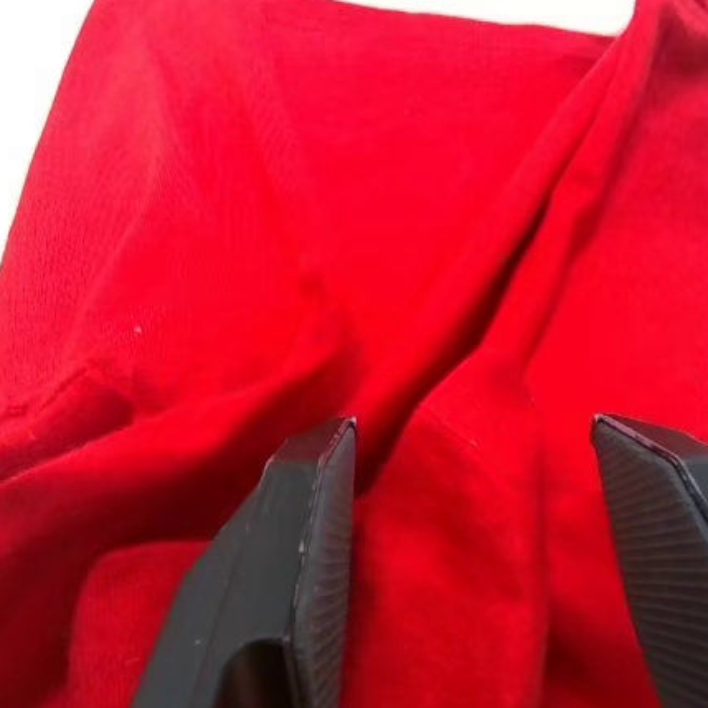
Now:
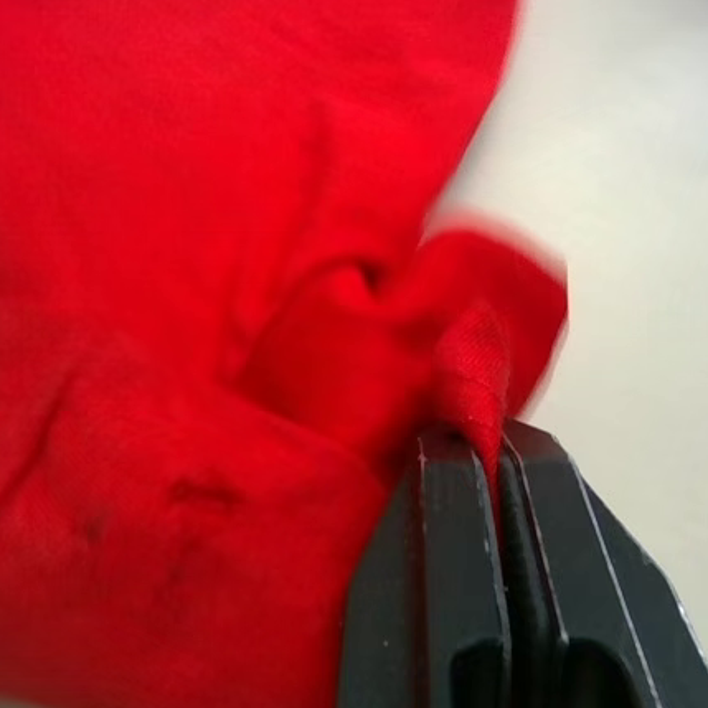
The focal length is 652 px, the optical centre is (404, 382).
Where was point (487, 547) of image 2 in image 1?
on the gripper
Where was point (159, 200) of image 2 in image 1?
out of view
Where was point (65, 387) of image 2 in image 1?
moved
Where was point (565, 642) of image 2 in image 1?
on the gripper
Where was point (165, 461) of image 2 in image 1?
moved
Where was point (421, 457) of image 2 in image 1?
on the gripper
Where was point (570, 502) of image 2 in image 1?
on the gripper
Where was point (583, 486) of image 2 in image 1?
on the gripper
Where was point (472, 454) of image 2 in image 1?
on the gripper
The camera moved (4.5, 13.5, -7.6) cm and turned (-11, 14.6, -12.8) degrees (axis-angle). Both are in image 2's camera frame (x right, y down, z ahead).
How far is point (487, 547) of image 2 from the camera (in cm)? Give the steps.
In image 1: it moves with the camera, so can't triangulate
Depth by eye ~ 6.4 cm
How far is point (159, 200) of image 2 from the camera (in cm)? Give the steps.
In image 1: out of view, so can't triangulate
Depth by eye ~ 13.8 cm
